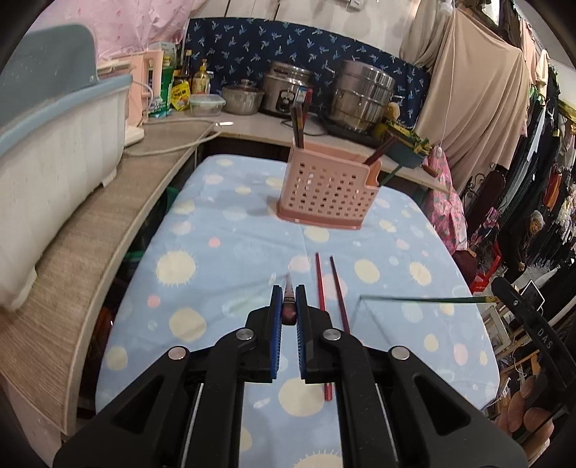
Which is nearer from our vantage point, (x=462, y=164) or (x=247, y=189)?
(x=247, y=189)

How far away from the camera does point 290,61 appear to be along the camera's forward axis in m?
0.93

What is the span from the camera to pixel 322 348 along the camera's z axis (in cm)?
7.2

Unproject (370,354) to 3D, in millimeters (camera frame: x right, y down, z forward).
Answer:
(30, 44, 68)

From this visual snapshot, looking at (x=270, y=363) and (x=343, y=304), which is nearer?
(x=270, y=363)

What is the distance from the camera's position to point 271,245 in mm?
372

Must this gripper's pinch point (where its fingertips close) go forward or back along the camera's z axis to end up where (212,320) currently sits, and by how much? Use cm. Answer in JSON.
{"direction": "forward", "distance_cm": 12.1}

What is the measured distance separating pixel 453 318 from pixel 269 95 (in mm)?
1023

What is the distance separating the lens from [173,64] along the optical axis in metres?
0.79

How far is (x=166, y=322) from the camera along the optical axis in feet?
0.76

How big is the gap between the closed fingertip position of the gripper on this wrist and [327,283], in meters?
0.22

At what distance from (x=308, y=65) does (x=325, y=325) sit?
4.209 feet

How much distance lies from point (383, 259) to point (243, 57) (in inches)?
47.26

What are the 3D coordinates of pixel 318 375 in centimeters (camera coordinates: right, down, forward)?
(1.0, 4.7, 6.2)

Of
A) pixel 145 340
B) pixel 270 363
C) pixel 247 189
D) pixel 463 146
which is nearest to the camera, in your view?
pixel 270 363

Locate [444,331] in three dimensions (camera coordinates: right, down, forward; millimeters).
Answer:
(284, 178, 299)

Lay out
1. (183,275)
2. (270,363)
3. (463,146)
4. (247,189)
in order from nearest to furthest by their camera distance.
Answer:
(270,363) → (183,275) → (247,189) → (463,146)

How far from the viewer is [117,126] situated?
0.24 metres

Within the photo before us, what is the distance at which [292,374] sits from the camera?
22.3 cm

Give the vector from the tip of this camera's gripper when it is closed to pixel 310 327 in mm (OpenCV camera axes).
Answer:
(9, 3, -48)

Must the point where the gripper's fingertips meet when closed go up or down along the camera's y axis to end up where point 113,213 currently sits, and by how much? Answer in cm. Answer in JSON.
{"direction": "up", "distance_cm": 6.4}

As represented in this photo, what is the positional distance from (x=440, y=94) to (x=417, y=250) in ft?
3.72

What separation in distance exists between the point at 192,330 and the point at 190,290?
59 millimetres

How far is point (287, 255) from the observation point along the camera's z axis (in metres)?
0.36

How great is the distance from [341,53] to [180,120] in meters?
0.94

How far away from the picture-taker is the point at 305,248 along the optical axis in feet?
1.26
